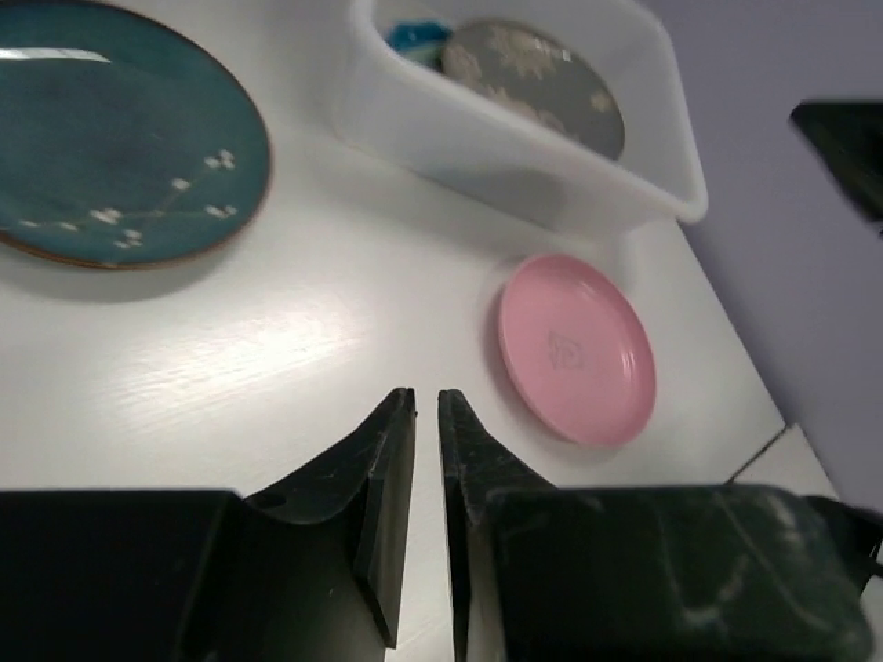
State whether the translucent white plastic bin located at 400,111 lies to the right or left of the scalloped blue plate located at 135,145 as seen in the image.

right

Looking at this image, if the gripper moves 9 in forward, will the fingertips stop short of the translucent white plastic bin located at 400,111?

yes

